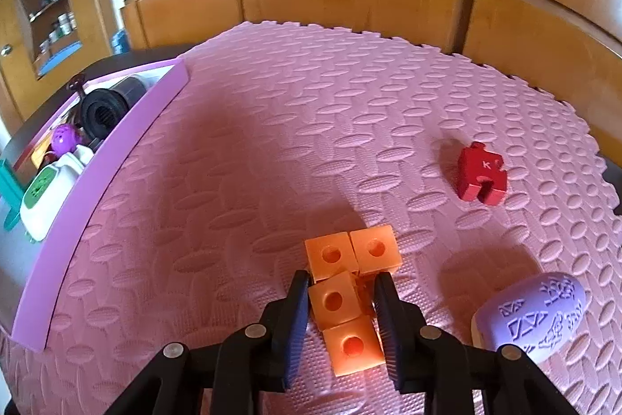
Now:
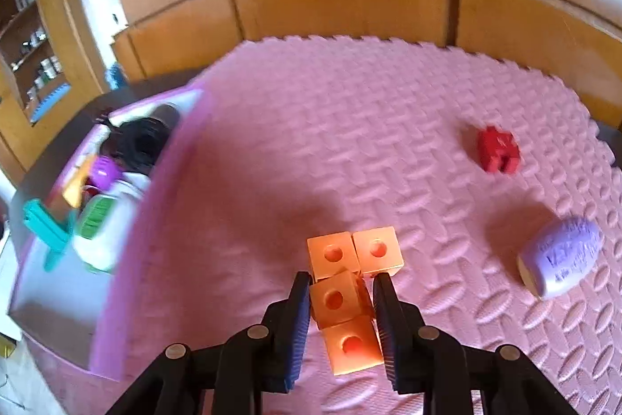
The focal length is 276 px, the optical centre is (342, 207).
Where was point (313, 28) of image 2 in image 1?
[314, 16]
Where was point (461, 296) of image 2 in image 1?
hidden
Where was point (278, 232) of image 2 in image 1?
[199, 232]
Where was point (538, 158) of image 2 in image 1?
[530, 191]
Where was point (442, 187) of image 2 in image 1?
[400, 210]
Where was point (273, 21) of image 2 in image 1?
[275, 4]
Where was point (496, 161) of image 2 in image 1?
[475, 186]
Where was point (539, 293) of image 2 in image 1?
hidden
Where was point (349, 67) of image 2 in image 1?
[337, 59]
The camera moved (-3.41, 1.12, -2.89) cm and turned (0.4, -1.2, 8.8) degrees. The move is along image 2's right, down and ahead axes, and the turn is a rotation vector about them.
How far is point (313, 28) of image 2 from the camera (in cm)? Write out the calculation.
Same point in image 1: (314, 16)
Lens distortion: too large to triangulate
Estimated depth ≈ 39.4 cm
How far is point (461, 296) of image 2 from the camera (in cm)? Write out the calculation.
Same point in image 1: hidden, so can't triangulate
Estimated depth ≈ 13.7 cm
